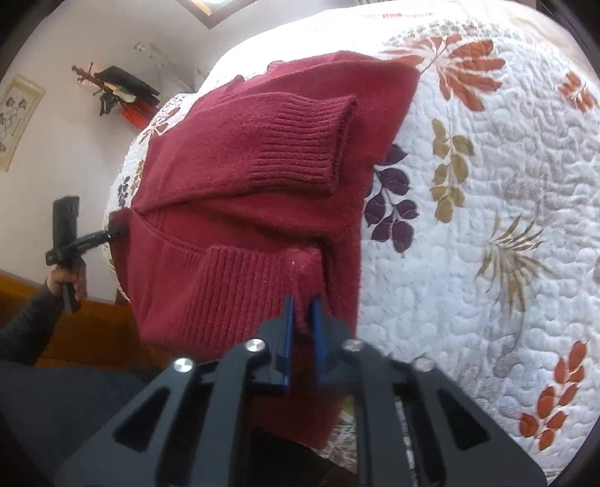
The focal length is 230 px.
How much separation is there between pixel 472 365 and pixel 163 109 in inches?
38.36

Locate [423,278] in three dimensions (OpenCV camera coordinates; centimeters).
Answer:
(9.5, 2.5, 16.3)

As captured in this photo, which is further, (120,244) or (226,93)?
(120,244)

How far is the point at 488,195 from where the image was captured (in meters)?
0.159

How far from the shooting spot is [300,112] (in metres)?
0.160

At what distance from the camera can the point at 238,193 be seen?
0.174 m

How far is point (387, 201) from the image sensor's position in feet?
0.550

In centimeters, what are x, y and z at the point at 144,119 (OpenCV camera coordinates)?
(-162.6, -131.9, 170.9)

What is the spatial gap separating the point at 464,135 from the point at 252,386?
0.251 metres

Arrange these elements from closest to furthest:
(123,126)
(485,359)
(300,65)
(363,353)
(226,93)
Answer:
(363,353), (485,359), (300,65), (226,93), (123,126)

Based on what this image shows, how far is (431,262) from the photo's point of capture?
0.165 metres

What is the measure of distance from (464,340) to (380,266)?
10.5 centimetres

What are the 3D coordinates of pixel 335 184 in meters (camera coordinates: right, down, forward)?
(0.022, -0.040, 0.143)

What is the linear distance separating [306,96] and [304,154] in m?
0.075

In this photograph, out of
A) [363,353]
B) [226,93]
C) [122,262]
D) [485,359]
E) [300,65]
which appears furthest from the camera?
[122,262]

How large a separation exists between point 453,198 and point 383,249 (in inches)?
3.42

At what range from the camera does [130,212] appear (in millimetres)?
319

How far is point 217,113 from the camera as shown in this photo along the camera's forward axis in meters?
0.221

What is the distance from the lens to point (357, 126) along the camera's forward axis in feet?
0.470

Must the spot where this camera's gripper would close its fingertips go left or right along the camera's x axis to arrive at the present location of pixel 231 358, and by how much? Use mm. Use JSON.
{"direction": "left", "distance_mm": 25}

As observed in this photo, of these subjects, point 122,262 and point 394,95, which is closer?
point 394,95

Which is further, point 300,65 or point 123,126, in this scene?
point 123,126

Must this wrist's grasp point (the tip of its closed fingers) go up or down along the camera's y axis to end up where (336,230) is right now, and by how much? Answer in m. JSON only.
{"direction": "up", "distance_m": 0.047}

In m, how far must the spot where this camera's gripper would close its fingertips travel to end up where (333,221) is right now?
0.060

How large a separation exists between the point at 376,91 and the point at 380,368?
187 mm

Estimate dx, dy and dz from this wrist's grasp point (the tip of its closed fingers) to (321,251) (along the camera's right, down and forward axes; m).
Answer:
(0.012, -0.033, 0.023)

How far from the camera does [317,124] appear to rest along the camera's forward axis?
14.8 cm
